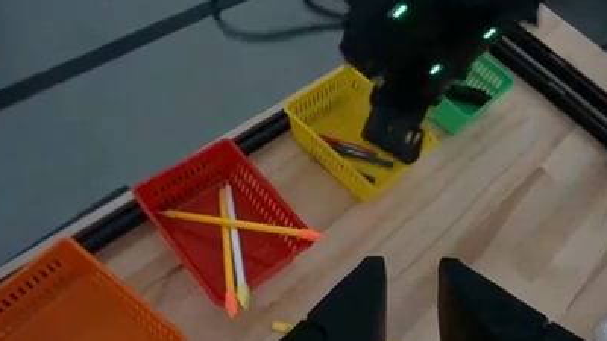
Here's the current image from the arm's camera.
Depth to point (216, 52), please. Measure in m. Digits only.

1.824

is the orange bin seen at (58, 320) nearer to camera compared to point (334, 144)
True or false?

true

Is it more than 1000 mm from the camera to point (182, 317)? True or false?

false

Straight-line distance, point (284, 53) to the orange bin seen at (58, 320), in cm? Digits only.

150.2

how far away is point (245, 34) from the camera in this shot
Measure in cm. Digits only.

189.0

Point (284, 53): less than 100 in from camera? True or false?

true

